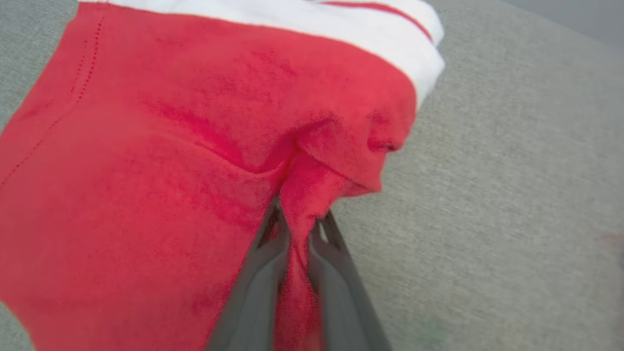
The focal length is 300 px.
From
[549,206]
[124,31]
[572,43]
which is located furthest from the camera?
[572,43]

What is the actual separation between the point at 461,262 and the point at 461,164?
5.2cm

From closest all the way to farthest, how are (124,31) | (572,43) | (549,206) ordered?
1. (124,31)
2. (549,206)
3. (572,43)

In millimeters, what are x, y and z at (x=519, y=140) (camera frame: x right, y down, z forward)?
(117, -20, 172)

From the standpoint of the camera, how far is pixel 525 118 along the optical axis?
177 millimetres

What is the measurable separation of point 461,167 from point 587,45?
0.145 metres

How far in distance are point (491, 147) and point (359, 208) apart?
0.083 meters

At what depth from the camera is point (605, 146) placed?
0.177m

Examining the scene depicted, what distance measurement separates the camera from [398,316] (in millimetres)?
140

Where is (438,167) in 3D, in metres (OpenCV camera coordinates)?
(0.067, -0.004, 0.162)

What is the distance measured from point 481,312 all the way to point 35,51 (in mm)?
286

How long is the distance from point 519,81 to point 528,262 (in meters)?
0.108

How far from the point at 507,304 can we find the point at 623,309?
0.066 meters

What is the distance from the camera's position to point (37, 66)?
163 millimetres

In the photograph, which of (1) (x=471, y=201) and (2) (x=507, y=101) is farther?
(2) (x=507, y=101)

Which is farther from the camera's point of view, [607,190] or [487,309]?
[607,190]

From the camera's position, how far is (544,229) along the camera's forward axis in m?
0.157

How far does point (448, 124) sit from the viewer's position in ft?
0.558

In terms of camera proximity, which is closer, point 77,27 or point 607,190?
point 77,27

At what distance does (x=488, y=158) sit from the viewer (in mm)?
166

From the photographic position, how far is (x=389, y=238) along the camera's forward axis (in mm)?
149

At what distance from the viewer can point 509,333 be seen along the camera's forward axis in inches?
5.58

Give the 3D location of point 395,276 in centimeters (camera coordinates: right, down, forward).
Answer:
(4.0, 4.9, 14.4)
